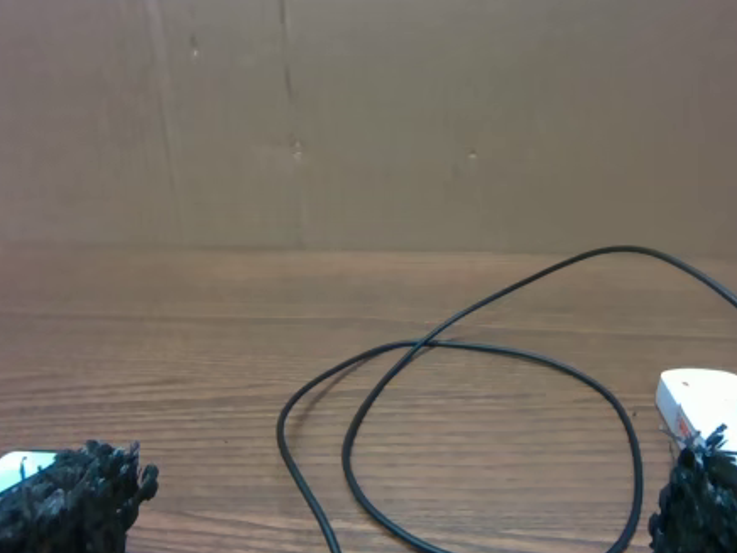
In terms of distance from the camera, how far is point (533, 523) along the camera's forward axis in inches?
11.77

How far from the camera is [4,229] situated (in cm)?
71.7

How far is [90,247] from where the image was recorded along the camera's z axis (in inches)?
27.76

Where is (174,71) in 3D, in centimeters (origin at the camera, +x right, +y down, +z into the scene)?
(-20.6, -22.0, 59.9)

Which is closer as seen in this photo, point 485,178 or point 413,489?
point 413,489

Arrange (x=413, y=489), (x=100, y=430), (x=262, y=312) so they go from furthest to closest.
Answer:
(x=262, y=312) > (x=100, y=430) > (x=413, y=489)

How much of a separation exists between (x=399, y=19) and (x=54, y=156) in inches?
16.99

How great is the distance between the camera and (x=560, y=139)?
0.56 meters

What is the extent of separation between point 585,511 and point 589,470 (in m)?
0.03

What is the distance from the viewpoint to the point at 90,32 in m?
0.60

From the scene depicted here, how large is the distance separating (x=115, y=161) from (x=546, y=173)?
49.1 cm

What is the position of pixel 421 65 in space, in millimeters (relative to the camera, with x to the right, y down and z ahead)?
(55, -215, 554)

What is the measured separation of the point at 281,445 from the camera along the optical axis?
13.64 inches

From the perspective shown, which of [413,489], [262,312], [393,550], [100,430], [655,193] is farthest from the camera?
[655,193]

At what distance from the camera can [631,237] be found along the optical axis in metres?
0.59

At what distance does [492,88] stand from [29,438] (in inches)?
19.53

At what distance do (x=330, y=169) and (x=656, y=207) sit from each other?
361 mm

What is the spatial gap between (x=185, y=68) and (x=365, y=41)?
0.20 m

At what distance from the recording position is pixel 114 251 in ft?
2.26

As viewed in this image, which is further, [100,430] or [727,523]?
[100,430]

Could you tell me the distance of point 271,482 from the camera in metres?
0.34

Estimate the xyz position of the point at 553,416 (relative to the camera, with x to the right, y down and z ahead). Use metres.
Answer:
(0.129, 0.097, 0.373)
